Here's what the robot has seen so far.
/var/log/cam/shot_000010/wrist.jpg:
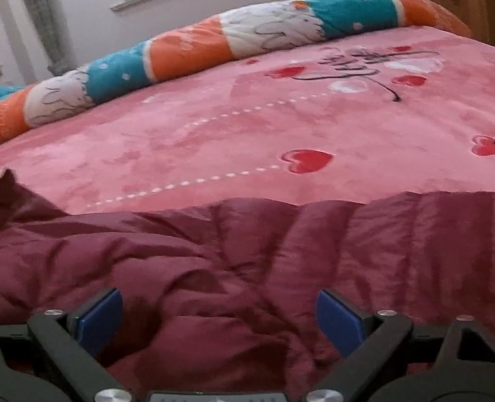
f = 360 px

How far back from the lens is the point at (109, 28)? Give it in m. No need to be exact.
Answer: 2.15 m
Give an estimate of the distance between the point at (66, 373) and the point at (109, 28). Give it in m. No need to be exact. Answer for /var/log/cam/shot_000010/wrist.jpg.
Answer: 2.57 m
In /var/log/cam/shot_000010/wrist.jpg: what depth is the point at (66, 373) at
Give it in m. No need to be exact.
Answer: 0.06 m
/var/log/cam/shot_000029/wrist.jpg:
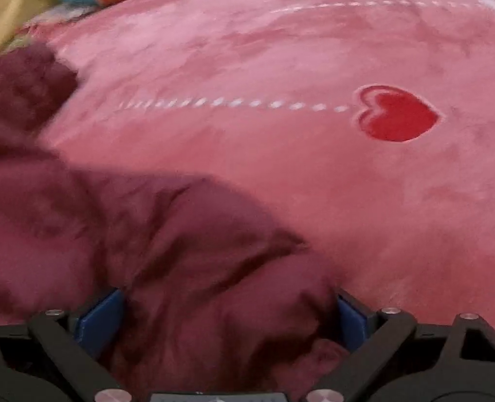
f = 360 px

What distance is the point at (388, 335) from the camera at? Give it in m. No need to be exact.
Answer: 0.08 m
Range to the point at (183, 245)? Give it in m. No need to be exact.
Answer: 0.15 m
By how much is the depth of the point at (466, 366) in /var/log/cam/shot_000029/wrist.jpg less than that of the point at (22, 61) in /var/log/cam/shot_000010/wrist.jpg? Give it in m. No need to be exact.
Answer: 2.01 m
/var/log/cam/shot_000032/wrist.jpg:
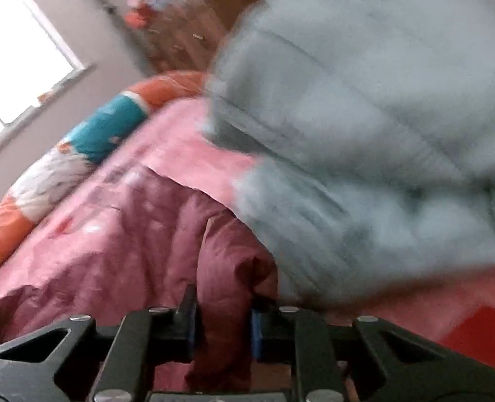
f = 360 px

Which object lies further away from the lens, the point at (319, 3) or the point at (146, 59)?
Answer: the point at (146, 59)
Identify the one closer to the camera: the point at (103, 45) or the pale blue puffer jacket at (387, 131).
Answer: the pale blue puffer jacket at (387, 131)
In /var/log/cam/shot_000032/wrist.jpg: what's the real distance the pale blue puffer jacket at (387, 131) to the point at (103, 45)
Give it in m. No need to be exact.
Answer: 2.37 m
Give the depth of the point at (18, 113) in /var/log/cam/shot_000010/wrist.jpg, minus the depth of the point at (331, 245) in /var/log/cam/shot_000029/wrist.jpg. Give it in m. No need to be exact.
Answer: 0.89 m
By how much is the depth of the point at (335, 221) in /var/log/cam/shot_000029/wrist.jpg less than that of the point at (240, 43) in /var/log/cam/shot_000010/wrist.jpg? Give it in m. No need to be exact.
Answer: 0.79 m
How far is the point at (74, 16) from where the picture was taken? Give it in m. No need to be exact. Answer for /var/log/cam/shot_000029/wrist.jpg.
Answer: 1.11 m
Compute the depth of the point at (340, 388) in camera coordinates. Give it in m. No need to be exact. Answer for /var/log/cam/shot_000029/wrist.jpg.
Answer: 0.06 m
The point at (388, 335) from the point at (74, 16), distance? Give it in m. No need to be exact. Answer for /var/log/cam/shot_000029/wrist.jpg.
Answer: 1.42 m
